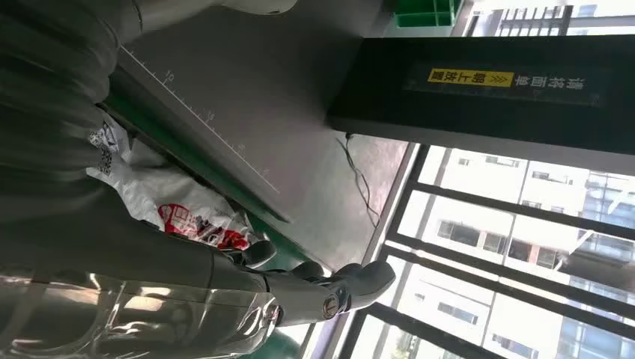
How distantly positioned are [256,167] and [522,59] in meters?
0.336

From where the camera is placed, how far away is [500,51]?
39.3 cm

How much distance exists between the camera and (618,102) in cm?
31.3

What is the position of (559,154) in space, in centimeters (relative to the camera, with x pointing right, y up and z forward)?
(24.9, 3.0, 32.7)

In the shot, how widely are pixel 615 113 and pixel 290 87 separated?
0.333 meters

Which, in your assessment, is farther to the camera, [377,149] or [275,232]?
[377,149]

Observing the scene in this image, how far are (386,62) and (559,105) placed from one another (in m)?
0.220

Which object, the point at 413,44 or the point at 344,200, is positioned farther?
the point at 344,200

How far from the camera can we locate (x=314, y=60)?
40.8cm

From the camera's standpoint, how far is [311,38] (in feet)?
1.289

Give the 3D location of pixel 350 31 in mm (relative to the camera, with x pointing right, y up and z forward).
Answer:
(50, 222, 465)

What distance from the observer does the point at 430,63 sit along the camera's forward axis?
1.402 feet

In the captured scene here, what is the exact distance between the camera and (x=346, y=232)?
0.714 metres

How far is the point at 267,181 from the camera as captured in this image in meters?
0.383

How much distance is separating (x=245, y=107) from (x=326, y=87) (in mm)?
151

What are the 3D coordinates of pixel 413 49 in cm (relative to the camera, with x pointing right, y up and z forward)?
(13.6, 18.8, 45.0)

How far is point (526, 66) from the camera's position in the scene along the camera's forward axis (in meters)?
0.370

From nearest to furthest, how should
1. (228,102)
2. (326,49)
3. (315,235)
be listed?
(228,102), (326,49), (315,235)

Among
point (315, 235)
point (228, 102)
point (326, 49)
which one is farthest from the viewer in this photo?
point (315, 235)

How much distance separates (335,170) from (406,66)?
0.230m

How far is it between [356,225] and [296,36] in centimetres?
48.2

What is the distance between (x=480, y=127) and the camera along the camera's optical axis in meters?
0.360
